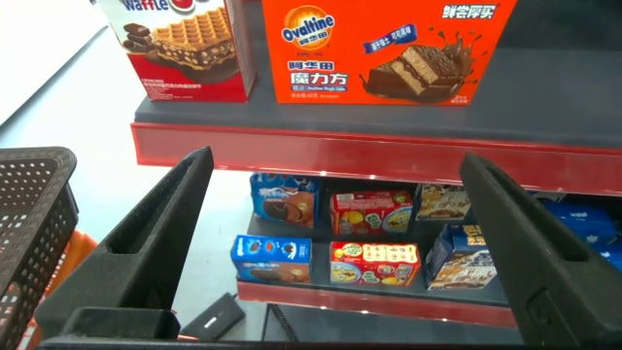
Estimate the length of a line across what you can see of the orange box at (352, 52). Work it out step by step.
Physical size ≈ 15.7 cm
Opposite edges: (269, 52), (493, 52)
Size in pixels = 493 - 269 = 224 px
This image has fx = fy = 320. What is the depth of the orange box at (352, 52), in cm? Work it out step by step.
Distance from the camera = focal length × physical size / size in pixels = 320 × 15.7 / 224 = 22.4 cm
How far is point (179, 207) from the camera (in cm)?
9.8
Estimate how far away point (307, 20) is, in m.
0.217
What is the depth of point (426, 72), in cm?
23.2
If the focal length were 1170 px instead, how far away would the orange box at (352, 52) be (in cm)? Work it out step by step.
Distance from the camera = focal length × physical size / size in pixels = 1170 × 15.7 / 224 = 82.0 cm
